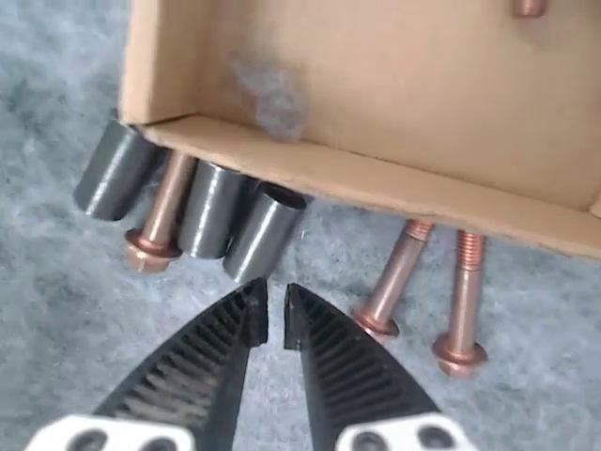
> What is the Euclidean distance between pixel (135, 82) and the copper bolt at (161, 221) (millimetres)? No need to be exact.
60 millimeters
> What is the Euclidean distance between pixel (392, 400) and pixel (423, 397) (millimetres)? No need to be exact.
6 millimeters
> What is the Euclidean distance between pixel (280, 418) and pixel (217, 73) (millimetres)? No need to be exact.
155 millimeters
> What is the Euclidean distance between pixel (192, 226) and pixel (27, 311) (millimetres)? No need to be exact.
95 millimeters
